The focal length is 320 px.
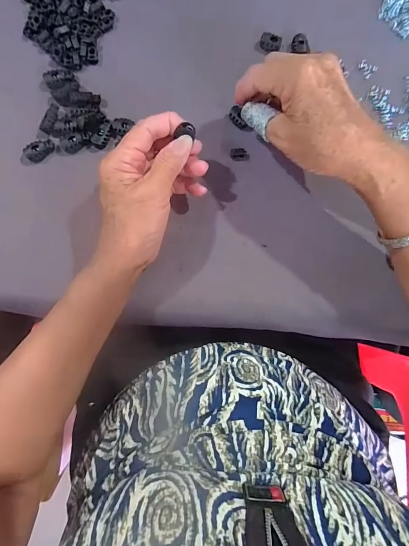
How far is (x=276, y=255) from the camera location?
0.315 meters

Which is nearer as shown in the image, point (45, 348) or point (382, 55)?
point (45, 348)

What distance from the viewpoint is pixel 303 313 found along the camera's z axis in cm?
31.0

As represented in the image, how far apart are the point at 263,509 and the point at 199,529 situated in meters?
0.043

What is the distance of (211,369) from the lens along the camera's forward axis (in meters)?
0.315

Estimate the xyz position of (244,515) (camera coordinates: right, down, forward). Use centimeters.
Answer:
(2.4, 14.7, 19.6)

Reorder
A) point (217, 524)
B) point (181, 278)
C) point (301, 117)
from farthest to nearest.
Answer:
point (181, 278) > point (301, 117) > point (217, 524)

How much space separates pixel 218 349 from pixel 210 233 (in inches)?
4.82

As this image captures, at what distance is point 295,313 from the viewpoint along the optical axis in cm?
31.1

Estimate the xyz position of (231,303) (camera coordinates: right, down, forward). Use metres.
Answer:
(0.027, 0.030, 0.319)

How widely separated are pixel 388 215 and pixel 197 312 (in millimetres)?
182

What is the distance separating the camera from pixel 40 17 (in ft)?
1.070

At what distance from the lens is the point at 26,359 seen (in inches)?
10.07

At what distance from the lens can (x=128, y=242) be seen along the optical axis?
0.246 meters

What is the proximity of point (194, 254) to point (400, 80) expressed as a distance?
11.18 inches

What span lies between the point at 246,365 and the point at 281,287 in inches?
3.30

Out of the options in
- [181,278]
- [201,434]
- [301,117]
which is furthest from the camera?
[181,278]

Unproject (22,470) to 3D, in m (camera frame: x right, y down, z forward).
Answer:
(-0.148, 0.161, 0.262)

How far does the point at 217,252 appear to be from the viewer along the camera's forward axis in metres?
0.317

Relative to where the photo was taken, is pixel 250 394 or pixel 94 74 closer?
pixel 250 394

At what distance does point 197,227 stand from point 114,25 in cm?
23.2

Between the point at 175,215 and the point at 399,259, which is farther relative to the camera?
the point at 175,215

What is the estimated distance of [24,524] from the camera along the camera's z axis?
0.252 m
